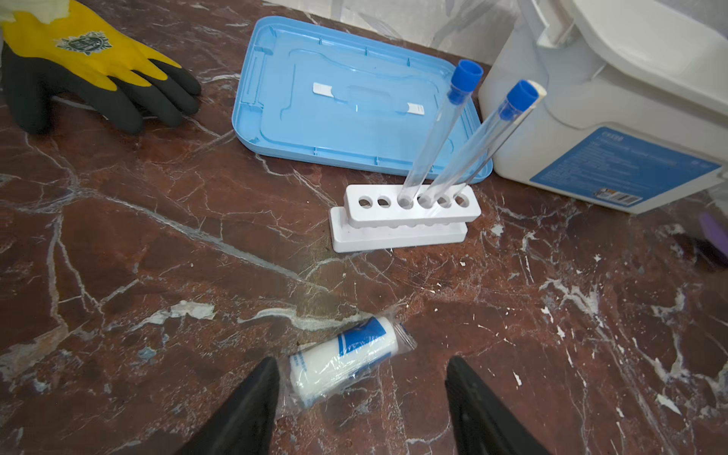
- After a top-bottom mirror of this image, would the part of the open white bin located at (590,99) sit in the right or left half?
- Right
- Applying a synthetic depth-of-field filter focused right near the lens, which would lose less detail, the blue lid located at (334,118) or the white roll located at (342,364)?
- The white roll
